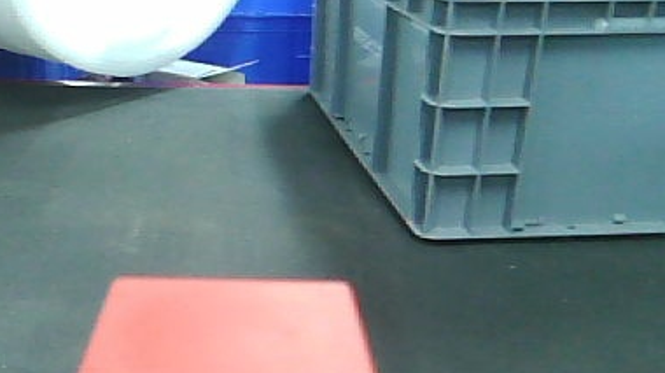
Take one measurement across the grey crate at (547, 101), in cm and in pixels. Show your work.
Real span ≈ 22.9 cm
Opposite edges: (537, 236), (556, 0)
Span in pixels = sqrt((556 - 537)^2 + (236 - 0)^2) = 237 px
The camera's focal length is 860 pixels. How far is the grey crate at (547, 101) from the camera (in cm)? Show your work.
Distance from the camera = focal length * real span / span in pixels = 860 * 22.9 / 237 = 83.1 cm
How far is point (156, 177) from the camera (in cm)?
102.5
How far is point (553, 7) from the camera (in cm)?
78.5
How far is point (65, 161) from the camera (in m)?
1.076
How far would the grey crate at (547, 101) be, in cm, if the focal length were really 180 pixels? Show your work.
Distance from the camera = focal length * real span / span in pixels = 180 * 22.9 / 237 = 17.4 cm
